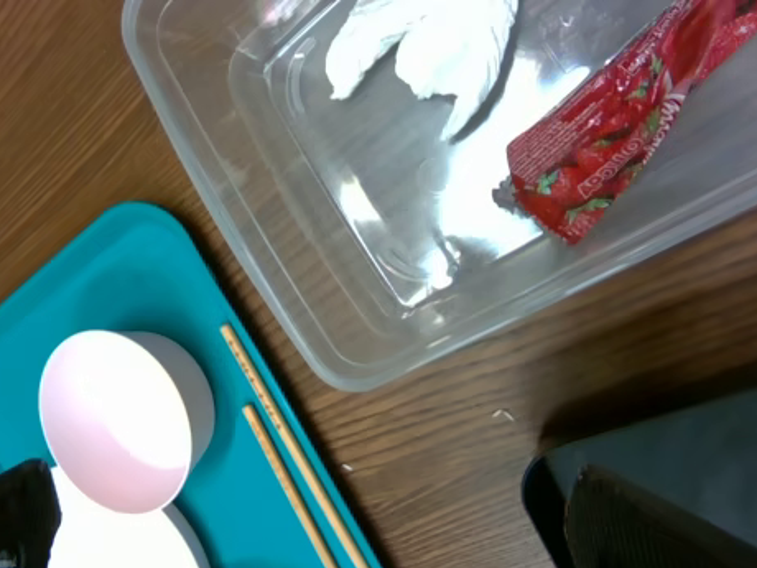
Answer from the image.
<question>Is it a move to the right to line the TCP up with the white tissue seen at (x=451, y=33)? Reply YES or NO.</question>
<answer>YES.</answer>
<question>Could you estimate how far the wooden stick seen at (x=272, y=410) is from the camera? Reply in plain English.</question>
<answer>About 33.2 cm from the camera.</answer>
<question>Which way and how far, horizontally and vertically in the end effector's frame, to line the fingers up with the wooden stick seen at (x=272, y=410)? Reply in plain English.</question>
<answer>It's 2.4 cm left and 13.2 cm down.</answer>
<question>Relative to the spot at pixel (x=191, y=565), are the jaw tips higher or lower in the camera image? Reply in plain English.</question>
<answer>In the camera image, the jaw tips appear higher than the spot at pixel (x=191, y=565).</answer>
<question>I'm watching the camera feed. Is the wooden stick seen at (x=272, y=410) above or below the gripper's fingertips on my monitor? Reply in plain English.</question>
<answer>In the photo, the wooden stick seen at (x=272, y=410) is above the gripper's fingertips.</answer>
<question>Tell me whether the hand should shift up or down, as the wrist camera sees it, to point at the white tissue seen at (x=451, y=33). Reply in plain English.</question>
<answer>Up in the wrist-cam view.</answer>
